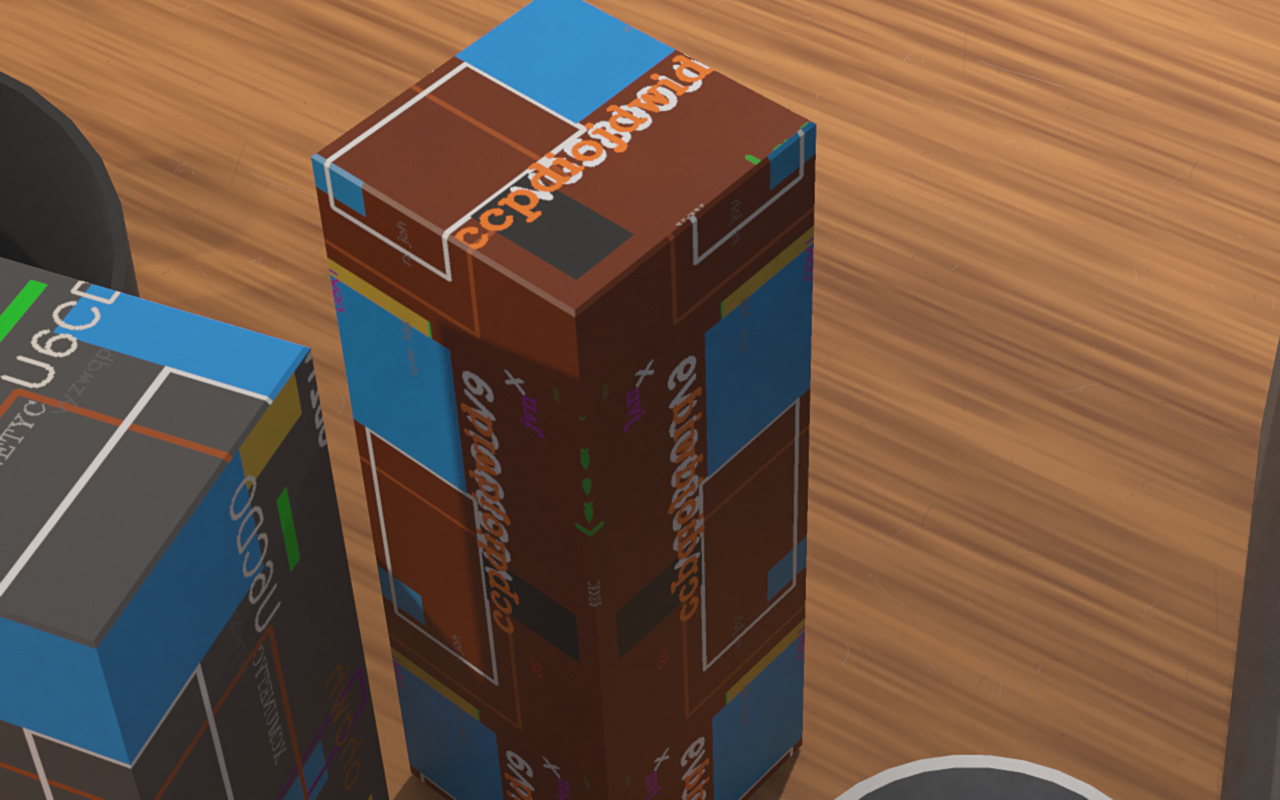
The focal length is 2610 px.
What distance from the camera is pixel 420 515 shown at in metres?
0.548

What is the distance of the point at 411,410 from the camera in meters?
0.523

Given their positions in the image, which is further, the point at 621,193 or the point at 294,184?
the point at 294,184

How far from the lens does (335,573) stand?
48.7 centimetres

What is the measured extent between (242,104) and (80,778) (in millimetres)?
407

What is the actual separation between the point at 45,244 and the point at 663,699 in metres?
0.223

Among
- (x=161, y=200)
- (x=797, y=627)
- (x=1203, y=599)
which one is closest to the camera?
(x=797, y=627)

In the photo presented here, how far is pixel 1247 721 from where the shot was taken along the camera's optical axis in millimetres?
563

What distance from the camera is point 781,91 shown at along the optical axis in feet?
2.654

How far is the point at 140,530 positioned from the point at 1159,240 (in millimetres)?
414

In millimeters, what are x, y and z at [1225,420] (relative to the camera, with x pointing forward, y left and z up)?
(707, -159, -6)

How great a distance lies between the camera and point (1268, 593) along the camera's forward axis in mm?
559

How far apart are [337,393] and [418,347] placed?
223mm

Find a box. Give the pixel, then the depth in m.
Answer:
[582, 410], 0.477 m

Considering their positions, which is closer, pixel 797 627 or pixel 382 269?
pixel 382 269

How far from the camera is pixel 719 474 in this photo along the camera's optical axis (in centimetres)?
53.2

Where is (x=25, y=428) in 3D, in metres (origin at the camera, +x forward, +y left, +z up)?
(0.438, 0.103, -0.005)

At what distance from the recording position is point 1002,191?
0.774m
